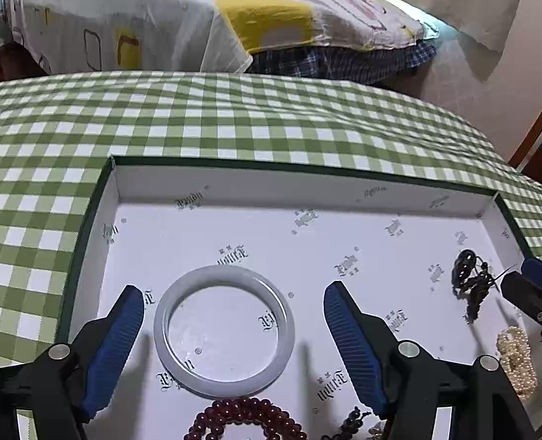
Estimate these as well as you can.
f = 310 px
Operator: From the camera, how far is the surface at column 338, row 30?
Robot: It's about 56cm away.
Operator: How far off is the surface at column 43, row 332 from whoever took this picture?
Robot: The depth is 12cm.
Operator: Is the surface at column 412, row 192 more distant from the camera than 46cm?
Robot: No.
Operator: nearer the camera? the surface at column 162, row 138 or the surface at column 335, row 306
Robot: Going with the surface at column 335, row 306.
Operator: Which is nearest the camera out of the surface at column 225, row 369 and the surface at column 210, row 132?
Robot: It looks like the surface at column 225, row 369 is nearer.
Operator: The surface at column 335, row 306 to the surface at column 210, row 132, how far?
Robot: About 19cm, straight-line.
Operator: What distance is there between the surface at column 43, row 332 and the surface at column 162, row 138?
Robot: They're about 17cm apart.
